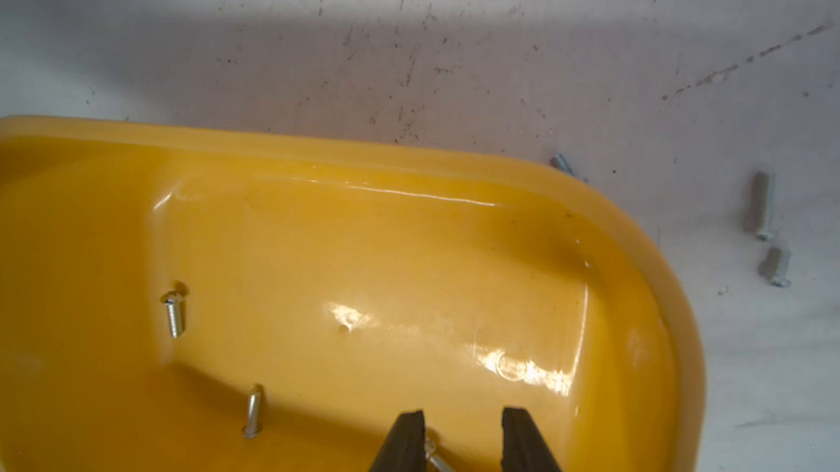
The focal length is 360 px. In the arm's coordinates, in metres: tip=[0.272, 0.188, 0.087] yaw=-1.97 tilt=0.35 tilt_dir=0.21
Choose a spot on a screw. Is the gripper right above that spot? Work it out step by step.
Screw: pixel (173, 300)
Where the gripper would land: (493, 320)
Error right in the picture ≈ -0.168 m
Error up in the picture ≈ -0.003 m
Picture right, in the arm's axes = (cos(yaw), sin(yaw)) = (cos(-1.97), sin(-1.97)) = (-0.389, -0.921)
Picture up, in the arm's axes = (-sin(yaw), cos(yaw)) = (0.921, -0.389)
Move = error right × picture right + error up × picture up = -0.168 × (-0.389, -0.921) + (-0.003) × (0.921, -0.389) = (0.063, 0.156) m
New position = tip + move = (0.272, 0.188) + (0.063, 0.156) = (0.335, 0.344) m
Length of the move = √(0.063² + 0.156²) = 0.168 m
Lined up (within 0.02 m)? 0.168 ≥ 0.02, so no
